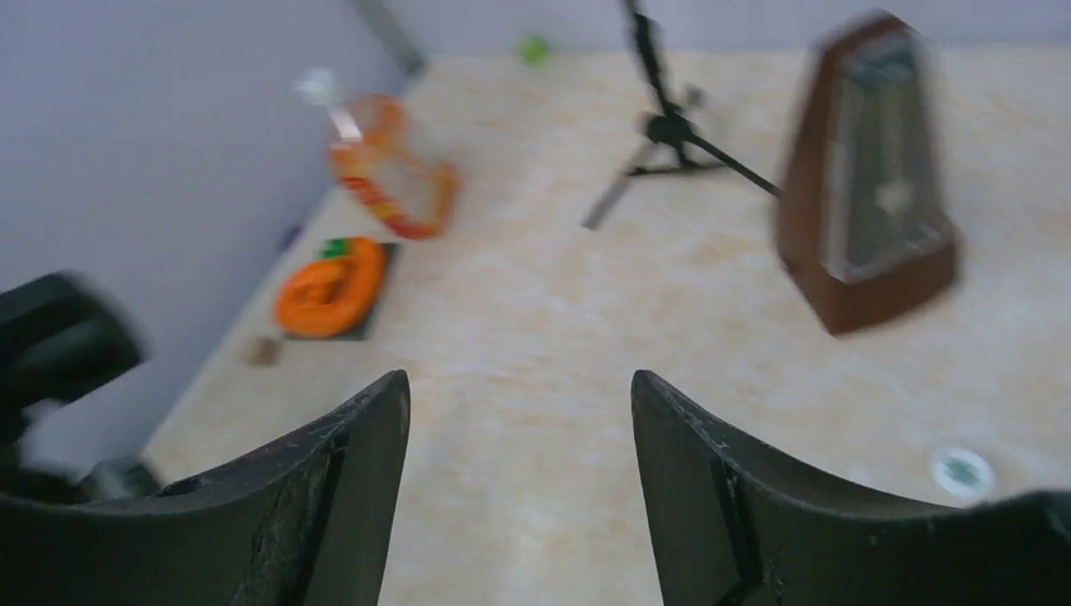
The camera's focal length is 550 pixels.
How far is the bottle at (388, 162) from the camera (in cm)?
54.7
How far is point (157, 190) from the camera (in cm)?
67.0
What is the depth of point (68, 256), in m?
0.618
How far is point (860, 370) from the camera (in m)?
0.374
